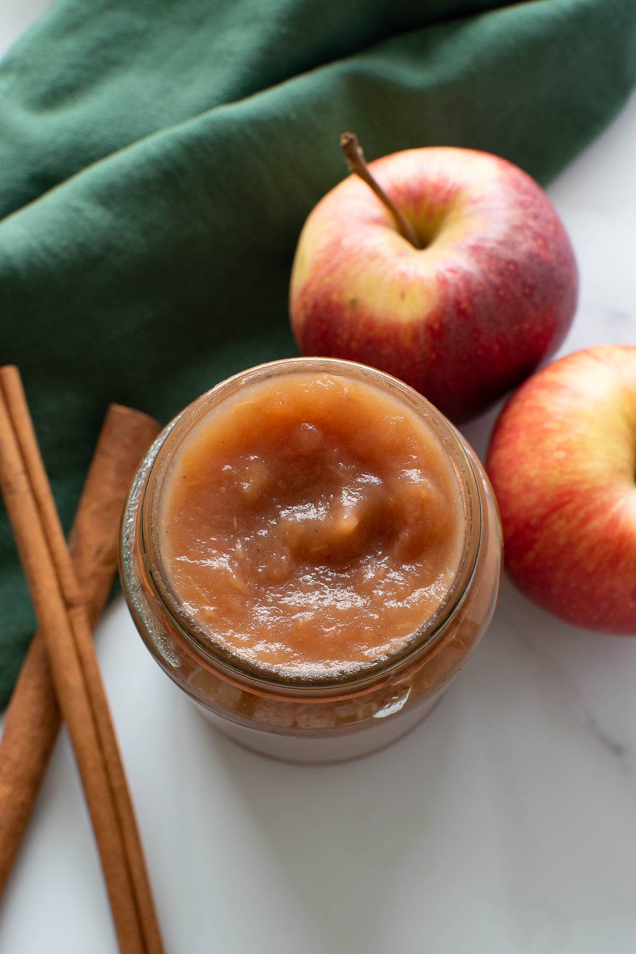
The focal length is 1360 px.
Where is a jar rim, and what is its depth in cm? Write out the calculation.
Location: (280, 677)
Endpoints: (148, 457), (454, 615)
Size in pixels = √((454 - 148)² + (615 - 457)²) = 344 px
True size ≈ 7.3 cm
Depth = focal length · true size / size in pixels = 1360 · 7.3 / 344 = 28.9 cm
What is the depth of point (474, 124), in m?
0.392
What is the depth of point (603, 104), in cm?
40.1
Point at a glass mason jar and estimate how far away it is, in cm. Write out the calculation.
Location: (283, 696)
Endpoints: (120, 572), (478, 638)
Size in pixels = √((478 - 120)² + (638 - 572)²) = 364 px
True size ≈ 8.0 cm
Depth = focal length · true size / size in pixels = 1360 · 8.0 / 364 = 29.9 cm
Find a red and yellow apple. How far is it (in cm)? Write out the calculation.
Location: (441, 282)
Endpoints: (293, 268), (576, 288)
Size in pixels = √((576 - 293)² + (288 - 268)²) = 284 px
True size ≈ 7.3 cm
Depth = focal length · true size / size in pixels = 1360 · 7.3 / 284 = 35.0 cm
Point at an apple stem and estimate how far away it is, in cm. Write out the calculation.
Location: (374, 185)
Endpoints: (341, 133), (418, 247)
Size in pixels = √((418 - 341)² + (247 - 133)²) = 138 px
True size ≈ 3.5 cm
Depth = focal length · true size / size in pixels = 1360 · 3.5 / 138 = 34.5 cm
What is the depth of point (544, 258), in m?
0.348
